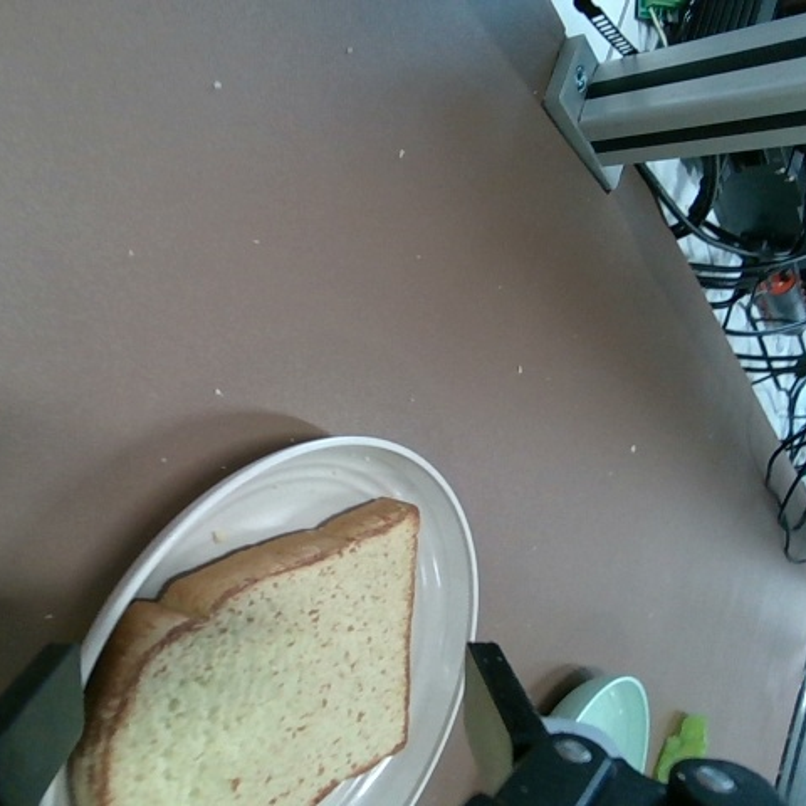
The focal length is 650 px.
Increasing the gripper's distance from the brown crusted bread slice seen at (252, 687) requires a lateral move to the right.
Vertical direction of the brown crusted bread slice seen at (252, 687) from the pale plate seen at (294, 487) in the frame: down
